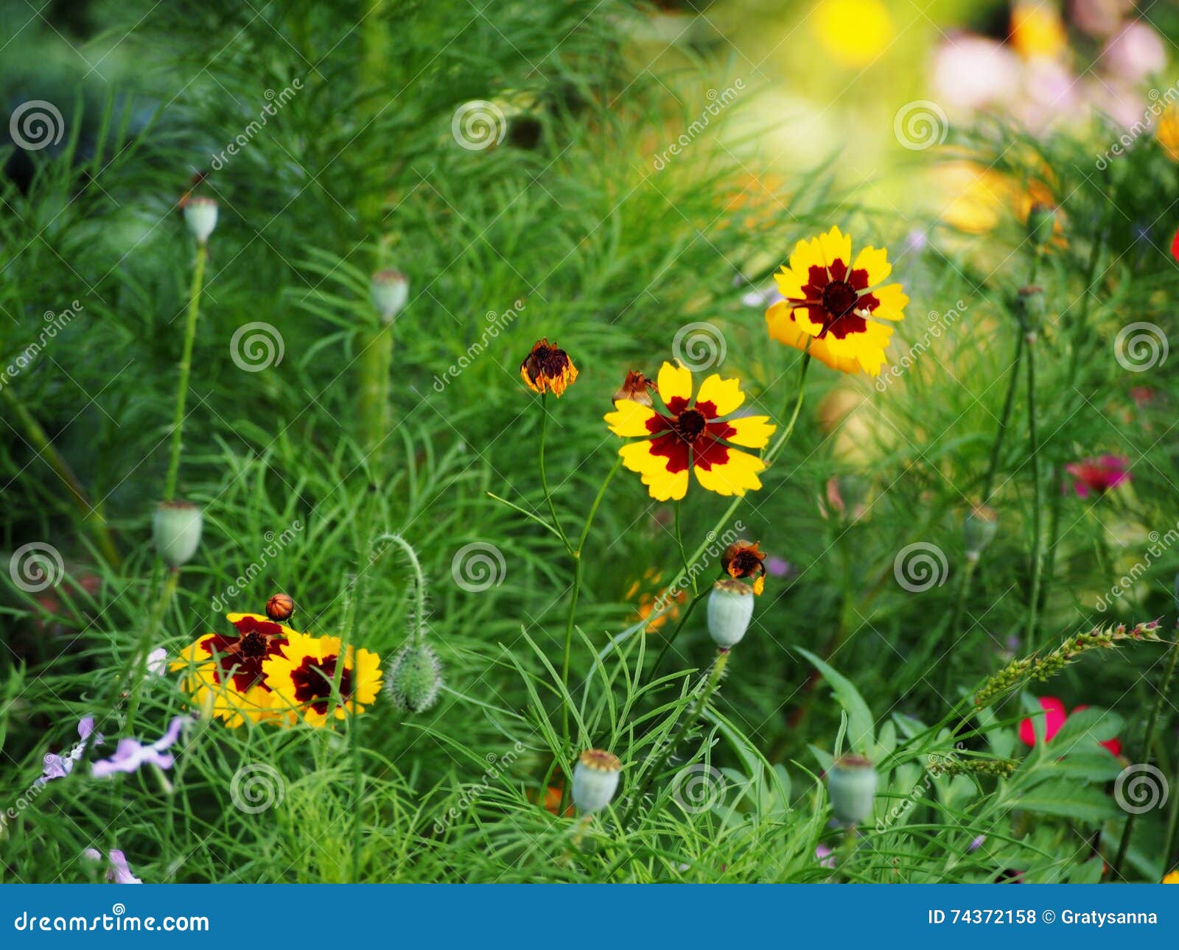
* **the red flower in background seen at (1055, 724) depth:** 57cm.
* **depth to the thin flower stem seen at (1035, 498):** 52cm.
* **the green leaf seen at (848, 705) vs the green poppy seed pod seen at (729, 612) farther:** The green leaf.
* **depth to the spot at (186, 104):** 68cm.
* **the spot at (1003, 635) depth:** 65cm.
